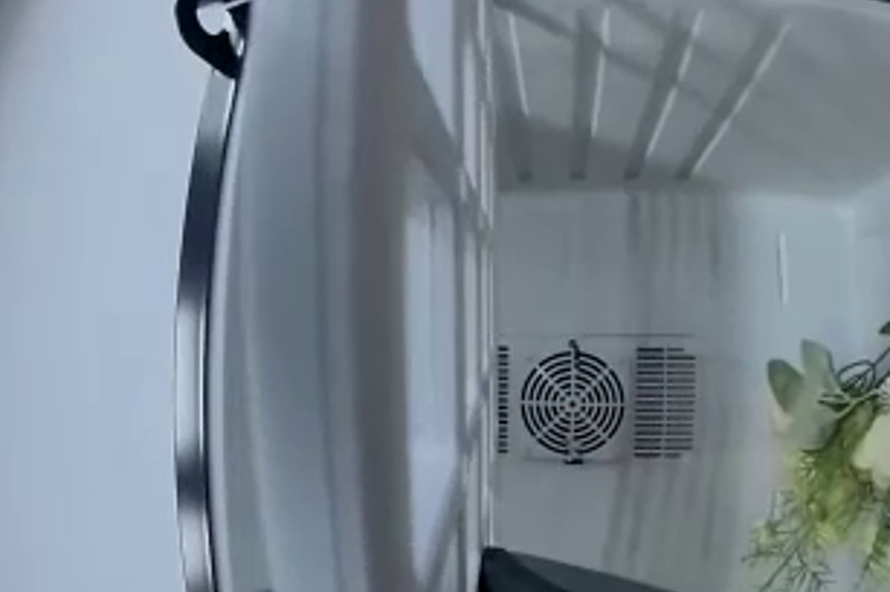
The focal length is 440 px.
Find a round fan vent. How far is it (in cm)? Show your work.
Pixel: (575, 390)
Endpoints: (535, 366), (609, 440)
Apparent size = sqrt((609 - 535)^2 + (440 - 366)^2) = 105 px
Physical size: about 8.2 cm
Depth = focal length * physical size / apparent size = 440 * 8.2 / 105 = 34.4 cm
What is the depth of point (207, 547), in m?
0.16
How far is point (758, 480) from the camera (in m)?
0.32
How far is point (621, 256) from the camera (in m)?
0.33
